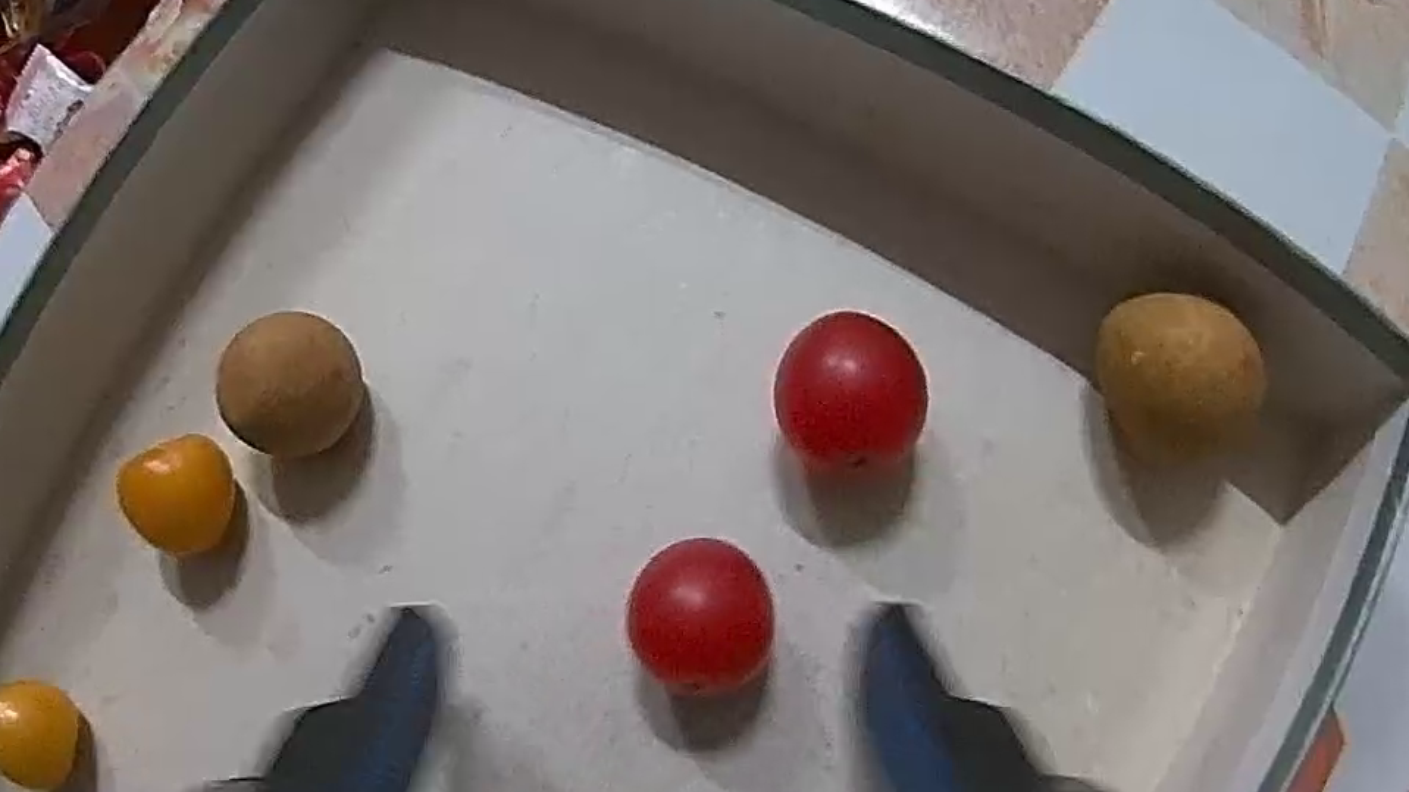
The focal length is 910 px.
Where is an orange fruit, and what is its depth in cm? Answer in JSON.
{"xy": [177, 492], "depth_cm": 13.7}
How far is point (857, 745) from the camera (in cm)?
12.6
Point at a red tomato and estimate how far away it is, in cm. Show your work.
Pixel: (698, 614)
Edges: (700, 538), (700, 697)
Size in pixels = 697 - 538 = 159 px
Physical size ≈ 2.1 cm
Depth = focal length * physical size / size in pixels = 910 * 2.1 / 159 = 12.0 cm
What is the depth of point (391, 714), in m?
0.095
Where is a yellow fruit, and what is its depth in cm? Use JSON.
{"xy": [25, 729], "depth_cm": 13.0}
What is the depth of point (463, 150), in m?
0.164
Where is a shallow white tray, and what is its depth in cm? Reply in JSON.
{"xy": [548, 204], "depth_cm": 15.7}
